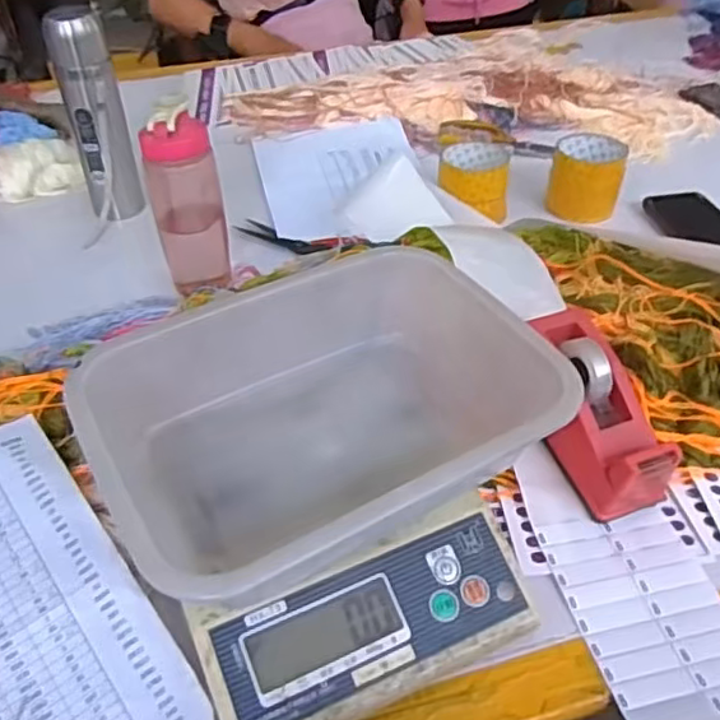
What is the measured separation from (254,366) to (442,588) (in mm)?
199

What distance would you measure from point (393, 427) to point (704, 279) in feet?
1.06

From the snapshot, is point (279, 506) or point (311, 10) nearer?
point (279, 506)

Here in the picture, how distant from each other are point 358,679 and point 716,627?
23.8 centimetres

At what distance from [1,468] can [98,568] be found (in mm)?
108

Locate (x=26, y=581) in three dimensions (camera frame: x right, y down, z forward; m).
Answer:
(-0.215, 0.143, 0.479)

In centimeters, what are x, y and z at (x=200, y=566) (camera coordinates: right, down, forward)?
(-9.2, 11.9, 42.8)

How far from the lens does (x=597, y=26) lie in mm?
1420

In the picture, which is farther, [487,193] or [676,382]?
[487,193]

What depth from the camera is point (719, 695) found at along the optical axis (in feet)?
1.47

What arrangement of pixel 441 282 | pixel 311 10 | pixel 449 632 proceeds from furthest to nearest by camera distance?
1. pixel 311 10
2. pixel 441 282
3. pixel 449 632

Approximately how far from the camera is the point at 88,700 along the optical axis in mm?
444

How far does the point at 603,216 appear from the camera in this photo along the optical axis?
87.7 cm

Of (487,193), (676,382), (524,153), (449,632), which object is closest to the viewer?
(449,632)

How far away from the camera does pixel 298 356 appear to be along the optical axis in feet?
1.79

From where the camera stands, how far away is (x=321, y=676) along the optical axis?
42.9 centimetres

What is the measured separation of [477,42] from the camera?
4.377ft

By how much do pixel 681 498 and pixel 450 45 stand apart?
105.0 cm

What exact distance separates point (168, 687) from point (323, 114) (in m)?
0.84

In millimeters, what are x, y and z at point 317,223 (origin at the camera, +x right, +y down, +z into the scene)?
(-50, -161, 870)

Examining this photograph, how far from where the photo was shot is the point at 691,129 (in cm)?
104.8

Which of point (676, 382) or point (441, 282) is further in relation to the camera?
point (676, 382)

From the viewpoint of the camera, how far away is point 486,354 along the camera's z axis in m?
0.52
